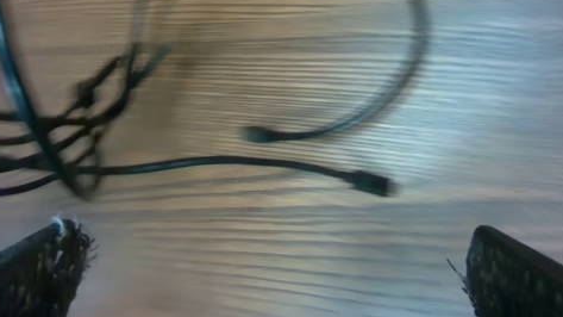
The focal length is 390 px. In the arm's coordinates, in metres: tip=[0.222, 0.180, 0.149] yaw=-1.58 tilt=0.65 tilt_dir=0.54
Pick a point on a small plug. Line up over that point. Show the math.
Small plug: pixel (366, 181)
Where the gripper would land: (377, 184)
Gap right in the picture ~ -0.007 m
Gap up in the picture ~ 0.001 m
Picture right, in the arm's axes = (cos(yaw), sin(yaw)) = (cos(-1.58), sin(-1.58)) = (-0.009, -1.000)
Picture up, in the arm's axes = (-sin(yaw), cos(yaw)) = (1.000, -0.009)
Move = gap right * picture right + gap up * picture up = -0.007 * (-0.009, -1.000) + 0.001 * (1.000, -0.009) = (0.001, 0.007) m
Target = tip + move = (0.222, 0.180) + (0.001, 0.007) = (0.223, 0.187) m
Length of the move = sqrt(0.001**2 + 0.007**2) = 0.007 m
Already lined up (within 0.02 m)? 0.007 < 0.02, so yes
